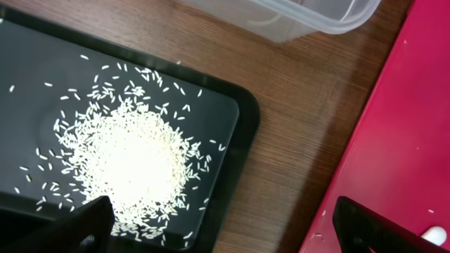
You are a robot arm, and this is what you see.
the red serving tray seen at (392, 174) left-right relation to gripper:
right
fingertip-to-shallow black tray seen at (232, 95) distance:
13.1 cm
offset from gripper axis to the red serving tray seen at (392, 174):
18.0 cm right, 8.0 cm down
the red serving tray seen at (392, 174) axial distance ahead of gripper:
12.5 cm
